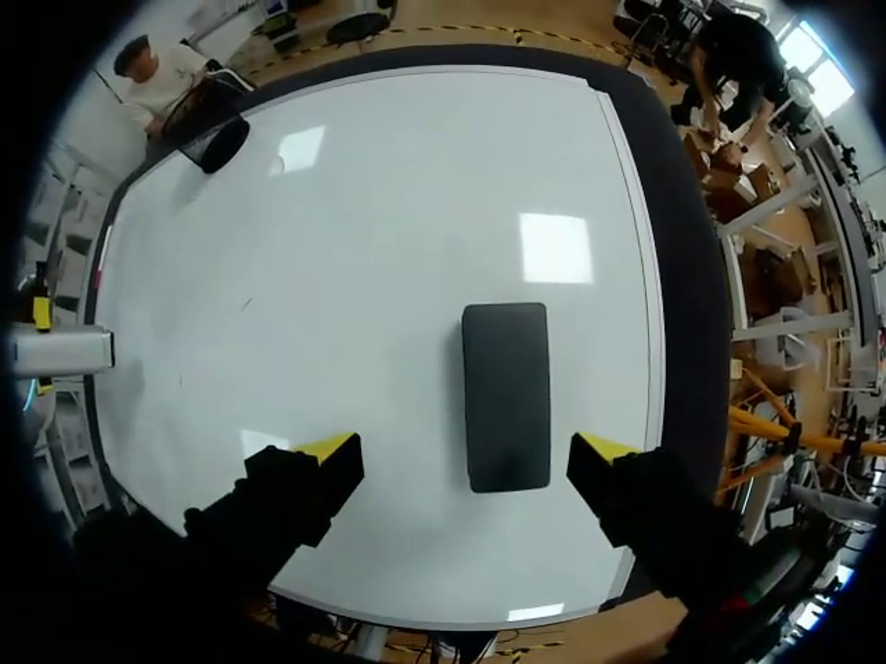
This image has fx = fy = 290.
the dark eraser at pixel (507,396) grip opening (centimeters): 4.7
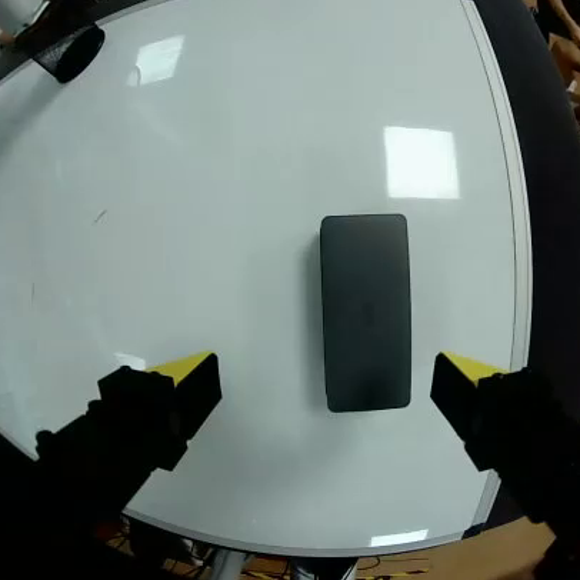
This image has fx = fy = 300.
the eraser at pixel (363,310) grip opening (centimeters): 4.7
